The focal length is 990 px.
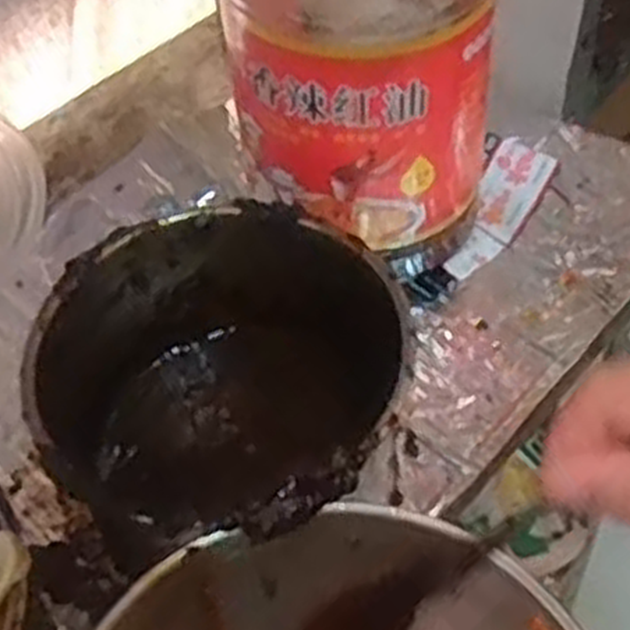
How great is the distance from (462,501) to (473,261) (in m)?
0.147

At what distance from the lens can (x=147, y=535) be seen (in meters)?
0.444

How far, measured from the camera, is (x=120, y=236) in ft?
1.439

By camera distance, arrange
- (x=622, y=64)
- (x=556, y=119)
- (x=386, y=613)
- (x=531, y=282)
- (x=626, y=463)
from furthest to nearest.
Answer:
(x=622, y=64) → (x=556, y=119) → (x=531, y=282) → (x=386, y=613) → (x=626, y=463)

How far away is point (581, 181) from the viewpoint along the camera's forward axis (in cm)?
59.0

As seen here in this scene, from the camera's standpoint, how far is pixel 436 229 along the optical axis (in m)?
0.546

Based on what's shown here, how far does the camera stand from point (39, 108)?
0.664 metres

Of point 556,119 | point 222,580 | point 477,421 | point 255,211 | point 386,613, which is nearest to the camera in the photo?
point 386,613

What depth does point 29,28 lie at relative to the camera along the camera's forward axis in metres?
0.630

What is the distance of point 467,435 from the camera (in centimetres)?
49.1

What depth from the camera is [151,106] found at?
0.669 meters

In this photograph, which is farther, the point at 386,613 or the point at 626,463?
the point at 386,613

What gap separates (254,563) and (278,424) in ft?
0.314

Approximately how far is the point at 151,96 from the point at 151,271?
254mm

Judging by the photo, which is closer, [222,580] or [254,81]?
[222,580]

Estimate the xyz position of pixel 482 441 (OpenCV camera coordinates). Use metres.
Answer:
(0.082, 0.061, 0.489)

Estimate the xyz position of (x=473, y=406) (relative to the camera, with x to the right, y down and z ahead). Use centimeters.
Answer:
(8.0, 4.6, 50.2)

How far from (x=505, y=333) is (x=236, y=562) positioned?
0.214 m

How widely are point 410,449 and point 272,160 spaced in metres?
0.158

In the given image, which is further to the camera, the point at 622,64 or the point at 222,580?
the point at 622,64

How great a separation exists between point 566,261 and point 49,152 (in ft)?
1.108

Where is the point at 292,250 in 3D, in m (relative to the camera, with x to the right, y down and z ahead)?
(-0.010, -0.029, 0.446)

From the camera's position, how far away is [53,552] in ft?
1.503
